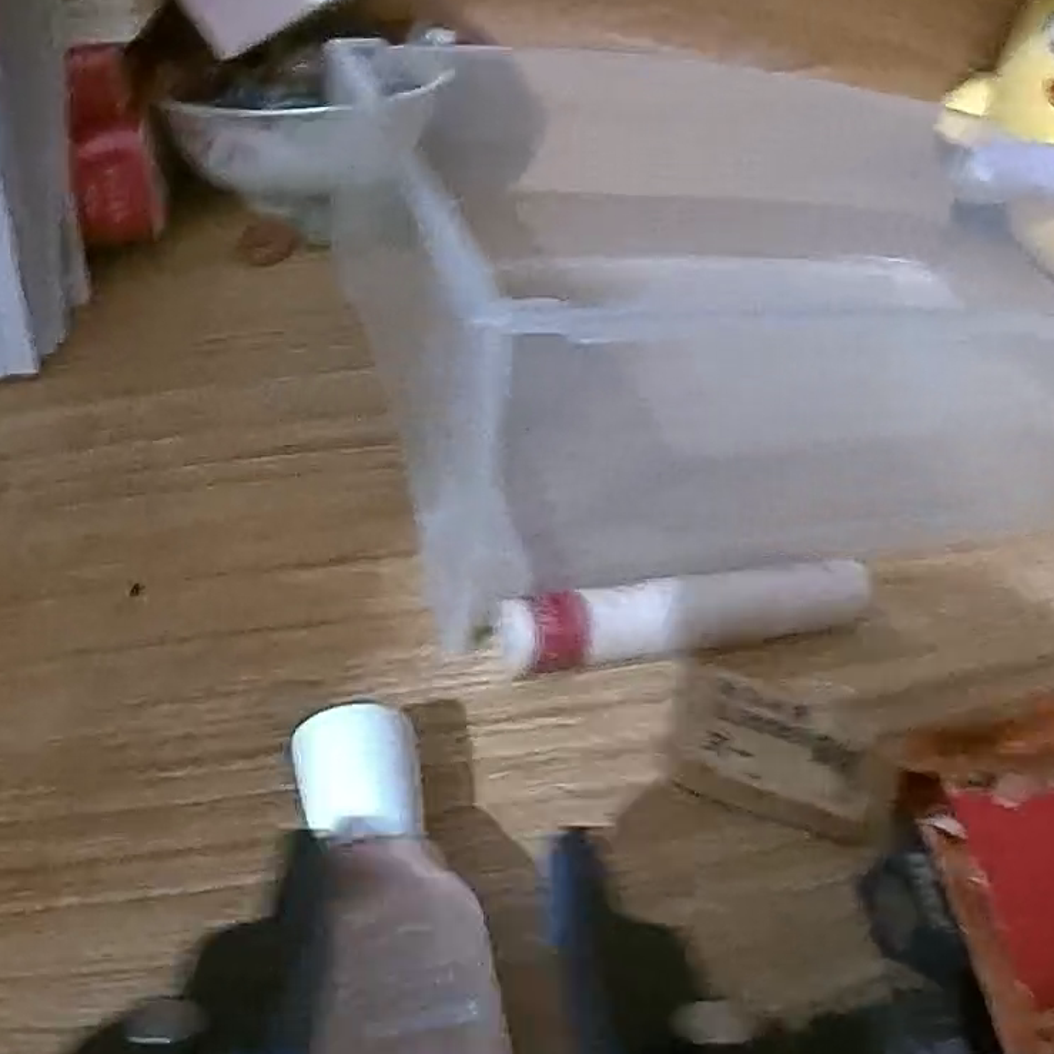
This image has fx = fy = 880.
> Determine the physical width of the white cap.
2.0 centimetres.
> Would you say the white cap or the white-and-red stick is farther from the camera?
The white-and-red stick.
